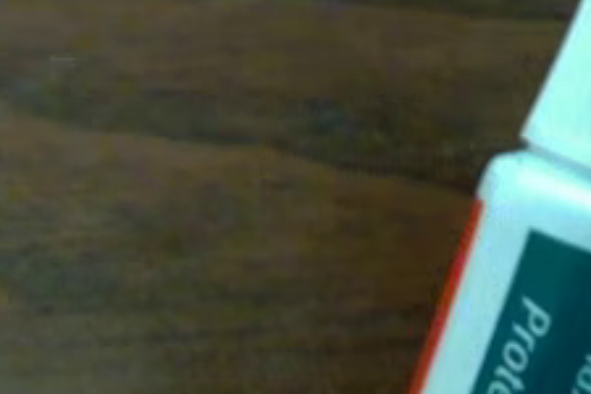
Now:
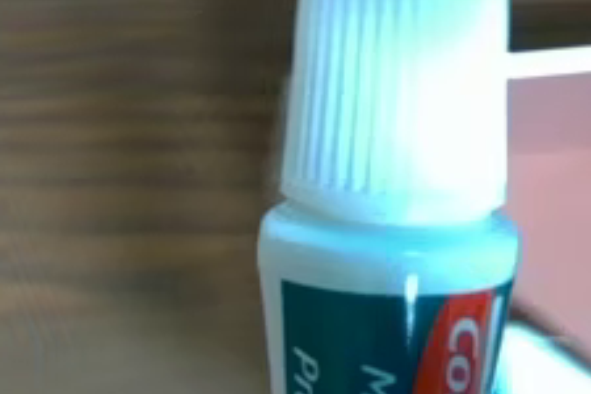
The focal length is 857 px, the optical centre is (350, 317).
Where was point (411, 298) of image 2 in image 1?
moved
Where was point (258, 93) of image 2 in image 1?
out of view
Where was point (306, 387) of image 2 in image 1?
on the gripper
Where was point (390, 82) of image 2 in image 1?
moved
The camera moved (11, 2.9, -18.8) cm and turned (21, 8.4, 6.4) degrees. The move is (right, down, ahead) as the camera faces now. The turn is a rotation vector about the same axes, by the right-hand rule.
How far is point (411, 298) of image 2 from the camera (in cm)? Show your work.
In image 1: it moved, so can't triangulate
Depth ≈ 5.6 cm
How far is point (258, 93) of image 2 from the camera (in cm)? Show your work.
In image 1: out of view, so can't triangulate
Depth ≈ 29.2 cm
